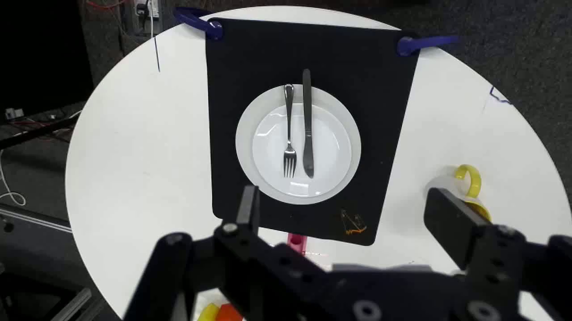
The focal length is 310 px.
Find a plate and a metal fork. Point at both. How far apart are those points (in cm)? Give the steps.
Plate: pixel (261, 128), depth ~ 58.7 cm
Metal fork: pixel (288, 88), depth ~ 53.4 cm
Gap across the image ~ 8.3 cm
Depth gap = 58.7 - 53.4 = 5.3 cm
Total distance = sqrt(gap across the image**2 + depth gap**2) = sqrt(8.3**2 + 5.3**2) = 9.8 cm
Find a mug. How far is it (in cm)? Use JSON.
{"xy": [453, 179], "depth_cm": 56.6}
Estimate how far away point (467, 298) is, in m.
0.07
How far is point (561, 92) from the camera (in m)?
1.10
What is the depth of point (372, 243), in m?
0.66
